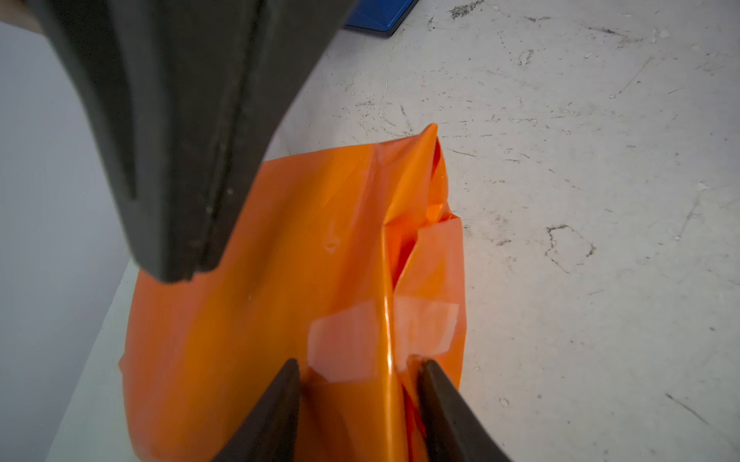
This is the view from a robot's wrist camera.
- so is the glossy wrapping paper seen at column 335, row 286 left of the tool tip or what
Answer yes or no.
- yes
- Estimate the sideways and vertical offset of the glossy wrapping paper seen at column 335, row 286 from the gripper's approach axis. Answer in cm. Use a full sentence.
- In the gripper frame, pointing the fingers straight at the glossy wrapping paper seen at column 335, row 286 calls for a shift of 1.1 cm left and 2.5 cm up.
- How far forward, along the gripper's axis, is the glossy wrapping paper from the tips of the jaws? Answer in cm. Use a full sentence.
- The along-axis distance from the fingertips to the glossy wrapping paper works out to 1.8 cm.
